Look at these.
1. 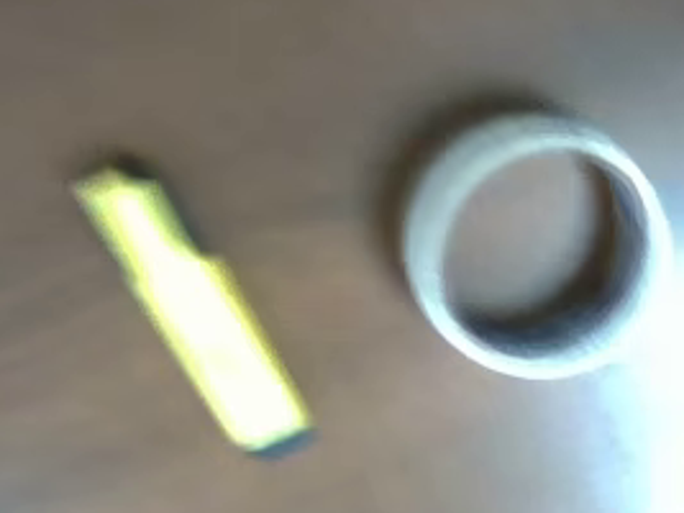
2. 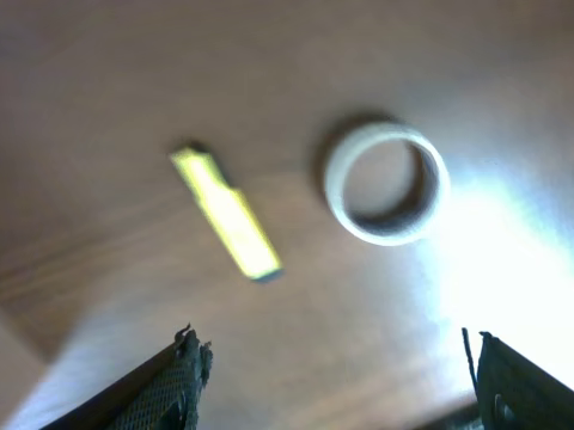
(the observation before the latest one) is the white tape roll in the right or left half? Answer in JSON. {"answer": "right"}
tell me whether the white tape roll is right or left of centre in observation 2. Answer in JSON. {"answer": "right"}
